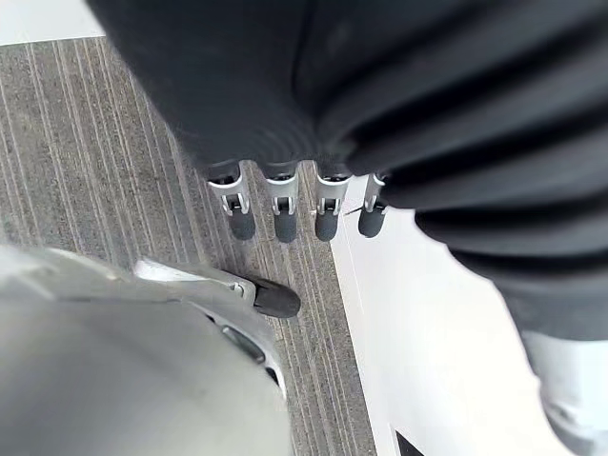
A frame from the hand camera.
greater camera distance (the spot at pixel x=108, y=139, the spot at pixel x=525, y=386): the spot at pixel x=108, y=139
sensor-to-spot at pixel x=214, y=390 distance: 12.0 cm
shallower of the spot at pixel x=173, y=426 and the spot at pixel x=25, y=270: the spot at pixel x=173, y=426
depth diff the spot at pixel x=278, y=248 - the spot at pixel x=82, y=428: 54.9 cm
